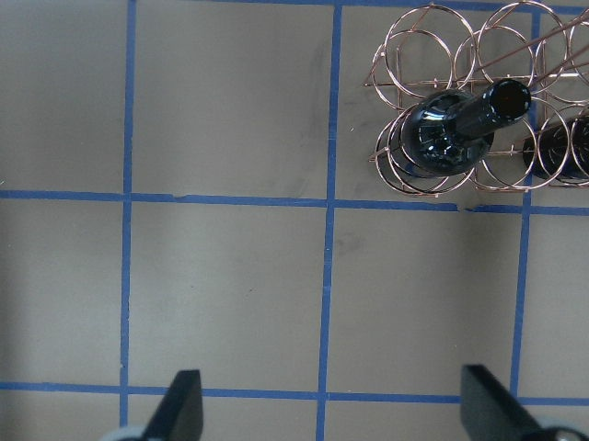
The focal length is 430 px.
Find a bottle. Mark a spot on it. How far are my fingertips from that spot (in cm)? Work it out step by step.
Where the fingertips would meet: at (328, 377), depth: about 16.0 cm
Bottle: at (446, 135), depth: about 32.9 cm
Forward = object depth - fingertip depth = 32.9 - 16.0 = 16.9 cm
Right of the fingertips: about 10.3 cm
Down from the fingertips: about -12.4 cm
Straight-line distance = sqrt(forward^2 + right^2 + down^2) = sqrt(16.9^2 + 10.3^2 + (-12.4)^2) = 23.4 cm
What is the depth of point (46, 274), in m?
0.518
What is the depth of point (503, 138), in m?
0.509
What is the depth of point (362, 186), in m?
0.513
